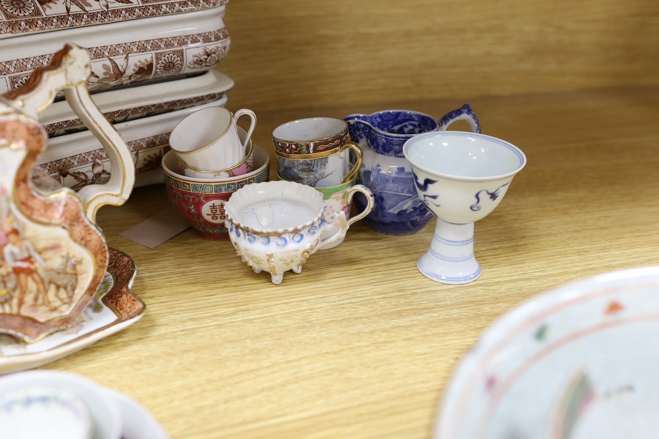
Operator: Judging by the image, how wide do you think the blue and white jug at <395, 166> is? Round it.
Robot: 10 cm
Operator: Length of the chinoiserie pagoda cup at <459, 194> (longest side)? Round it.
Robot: 12 cm
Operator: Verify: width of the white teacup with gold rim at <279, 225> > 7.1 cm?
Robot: yes
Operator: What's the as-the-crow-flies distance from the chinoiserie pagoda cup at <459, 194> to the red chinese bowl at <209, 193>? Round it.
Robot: 19 cm
